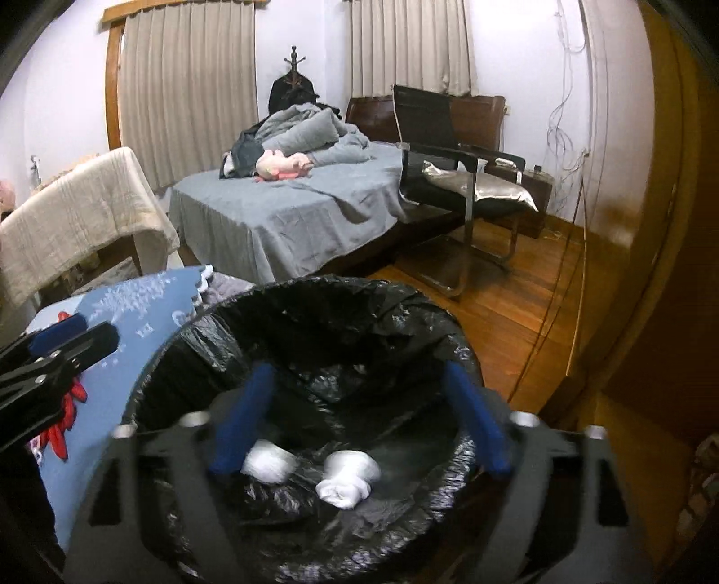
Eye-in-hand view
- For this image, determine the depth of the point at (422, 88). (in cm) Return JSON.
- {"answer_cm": 196.1}
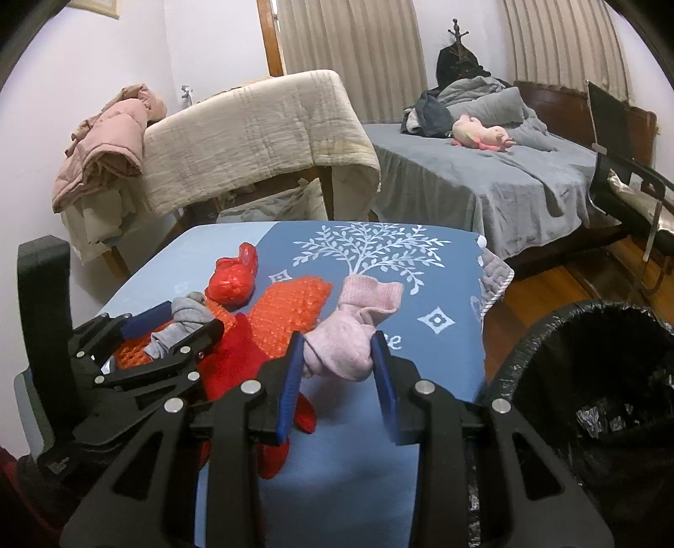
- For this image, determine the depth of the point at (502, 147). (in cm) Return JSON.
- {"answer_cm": 84.1}
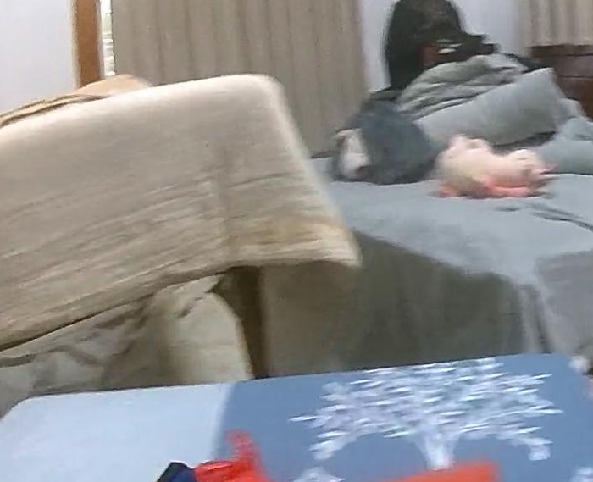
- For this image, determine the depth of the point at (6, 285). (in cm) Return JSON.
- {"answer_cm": 61.6}
